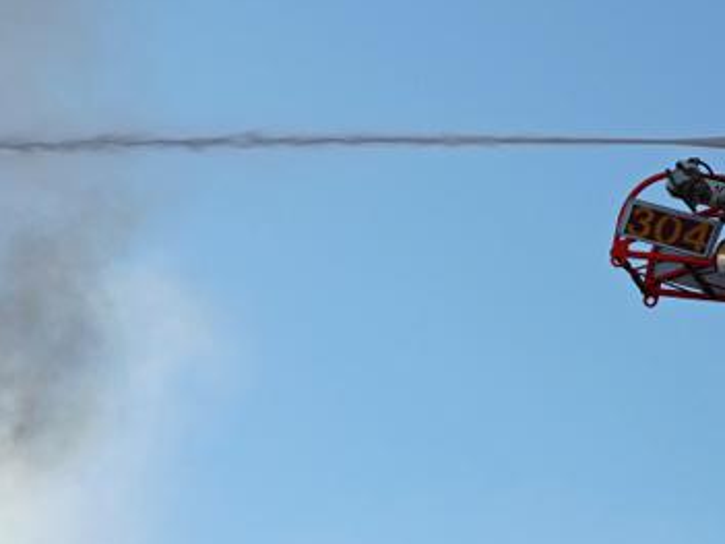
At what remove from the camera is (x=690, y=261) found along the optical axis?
62.7ft

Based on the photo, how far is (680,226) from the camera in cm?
1913

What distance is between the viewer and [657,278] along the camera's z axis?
63.4 feet

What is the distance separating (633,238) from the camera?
63.1 ft

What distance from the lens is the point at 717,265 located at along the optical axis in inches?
746
